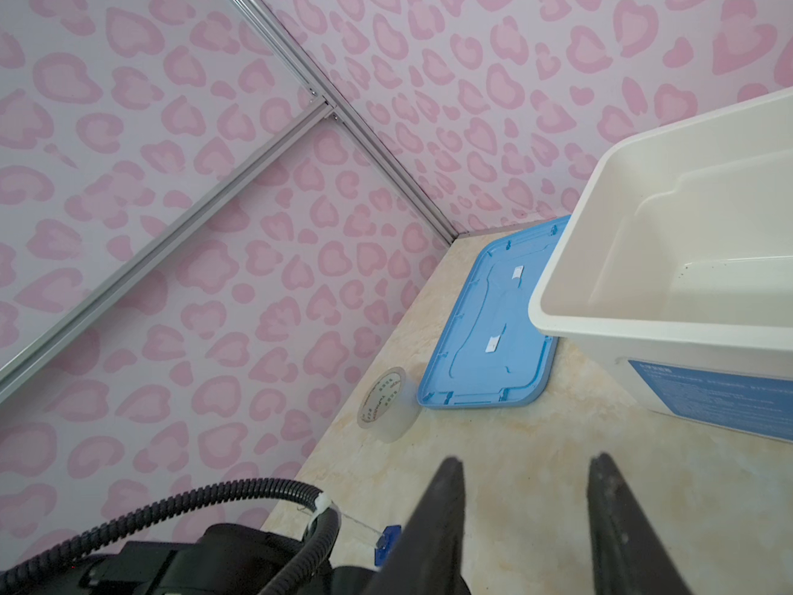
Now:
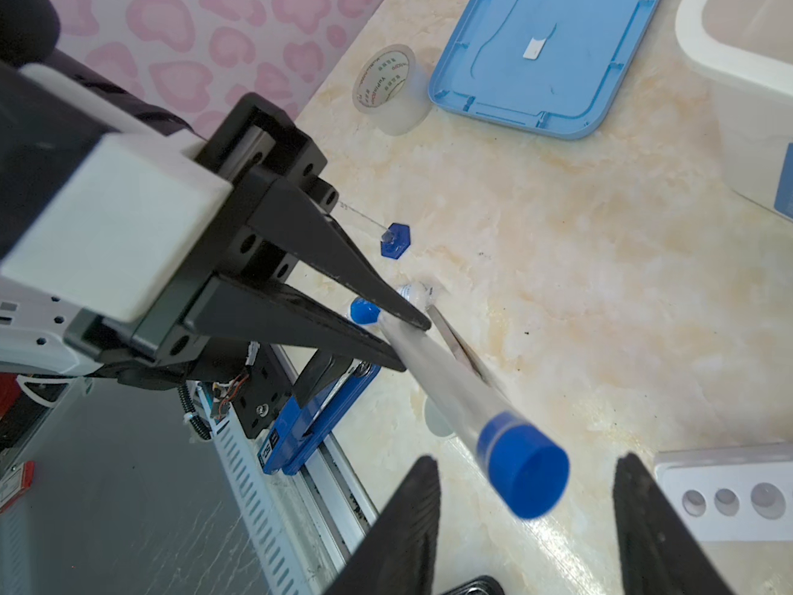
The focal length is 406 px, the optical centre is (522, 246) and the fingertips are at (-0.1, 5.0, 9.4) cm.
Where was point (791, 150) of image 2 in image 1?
[633, 365]
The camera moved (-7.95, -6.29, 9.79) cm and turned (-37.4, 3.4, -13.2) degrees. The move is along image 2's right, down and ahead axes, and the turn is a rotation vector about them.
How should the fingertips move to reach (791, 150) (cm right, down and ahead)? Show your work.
Same point in image 1: (633, 365)
Lens distortion: small
Corrected for the turn = (633, 365) rotated by (37.4, -3.4, 13.2) degrees = (609, 113)
Shift in x = 609 − 791 = -182 px
Pixels from centre = 609 − 522 = 87 px
Depth = (focal length × move right − pixels from centre × move ahead) / shift = (406 × (-7.95) − 87 × 9.79) / (-182) = (-3227.7 − 851.73) / (-182) = -4079.43 / (-182) = 22.4 cm
Right of the camera ≈ 14.9 cm
Down from the camera ≈ -5.0 cm
From the fingertips = (right, down, depth) − fingertips = (14.9, -5.0, 22.4) − (-0.1, 5.0, 9.4) = (15.0, -10.0, 13.0) cm
Would closing now pinch that exact spot? no
